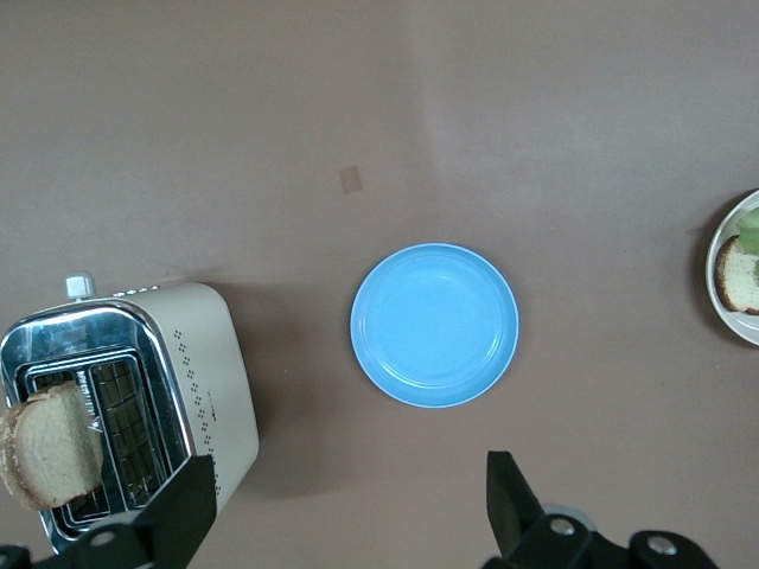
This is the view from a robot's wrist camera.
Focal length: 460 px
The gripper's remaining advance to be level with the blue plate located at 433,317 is 39 cm.
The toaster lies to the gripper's left.
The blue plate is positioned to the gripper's right.
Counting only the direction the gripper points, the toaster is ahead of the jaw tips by 23 cm.
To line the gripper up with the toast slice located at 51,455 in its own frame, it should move 27 cm left and 10 cm down.
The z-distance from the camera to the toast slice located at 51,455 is 39 cm.
